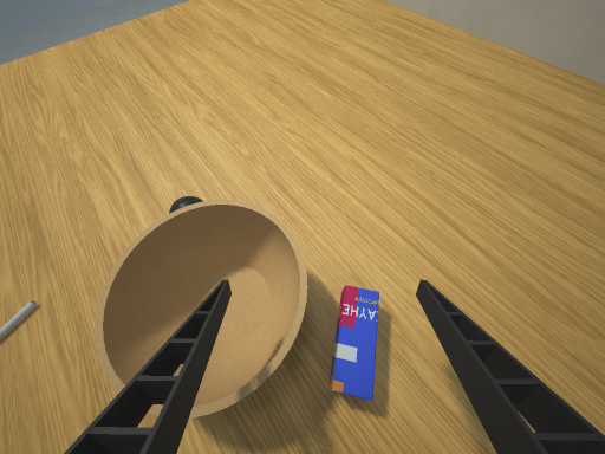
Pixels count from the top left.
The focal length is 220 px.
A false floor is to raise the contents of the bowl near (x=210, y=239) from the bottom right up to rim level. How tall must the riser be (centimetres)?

approx. 6.6 centimetres

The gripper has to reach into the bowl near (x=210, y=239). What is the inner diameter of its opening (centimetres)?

approx. 13.3 centimetres

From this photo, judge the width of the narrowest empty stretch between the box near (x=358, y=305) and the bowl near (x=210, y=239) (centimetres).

approx. 3.3 centimetres

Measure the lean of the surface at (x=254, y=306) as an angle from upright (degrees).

approx. 90°

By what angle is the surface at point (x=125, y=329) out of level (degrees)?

approx. 78°

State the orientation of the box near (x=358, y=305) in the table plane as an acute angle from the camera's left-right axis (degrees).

approx. 78°

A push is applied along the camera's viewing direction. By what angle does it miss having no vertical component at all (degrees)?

approx. 63°

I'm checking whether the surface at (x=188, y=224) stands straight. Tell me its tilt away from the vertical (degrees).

approx. 10°

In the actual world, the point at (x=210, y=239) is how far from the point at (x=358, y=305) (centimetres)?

approx. 14.5 centimetres

